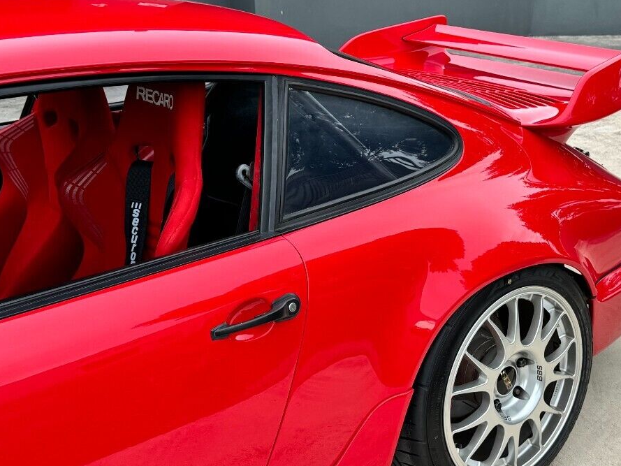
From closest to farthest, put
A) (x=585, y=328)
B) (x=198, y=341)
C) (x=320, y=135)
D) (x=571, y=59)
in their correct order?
1. (x=198, y=341)
2. (x=320, y=135)
3. (x=585, y=328)
4. (x=571, y=59)

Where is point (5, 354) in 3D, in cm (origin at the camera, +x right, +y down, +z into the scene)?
(-57, 23, 171)

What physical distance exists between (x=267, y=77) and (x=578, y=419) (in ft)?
5.69

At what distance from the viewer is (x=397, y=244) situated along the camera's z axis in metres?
2.25

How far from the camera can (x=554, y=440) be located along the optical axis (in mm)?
2766

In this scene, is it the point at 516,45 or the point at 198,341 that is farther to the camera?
the point at 516,45

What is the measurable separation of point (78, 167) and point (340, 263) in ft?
2.95

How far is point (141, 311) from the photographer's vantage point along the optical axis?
187cm

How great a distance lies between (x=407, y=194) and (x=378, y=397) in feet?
1.76

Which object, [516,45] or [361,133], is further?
[516,45]

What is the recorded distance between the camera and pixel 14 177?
108 inches

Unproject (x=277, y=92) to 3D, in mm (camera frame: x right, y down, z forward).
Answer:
(-82, -353, 2214)

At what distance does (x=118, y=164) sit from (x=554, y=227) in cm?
128

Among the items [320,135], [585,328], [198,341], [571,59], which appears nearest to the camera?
[198,341]

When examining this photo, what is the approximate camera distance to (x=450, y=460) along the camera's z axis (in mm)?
2474

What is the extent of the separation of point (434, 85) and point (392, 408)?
105 cm

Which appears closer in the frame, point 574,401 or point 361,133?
point 361,133

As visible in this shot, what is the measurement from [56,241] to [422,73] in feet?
5.63

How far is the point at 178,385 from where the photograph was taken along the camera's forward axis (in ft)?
6.22

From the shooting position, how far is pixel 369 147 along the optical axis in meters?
2.37

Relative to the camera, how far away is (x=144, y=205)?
2375 mm

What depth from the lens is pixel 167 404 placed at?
1889mm

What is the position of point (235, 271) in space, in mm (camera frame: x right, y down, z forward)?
(-168, 85, 1997)
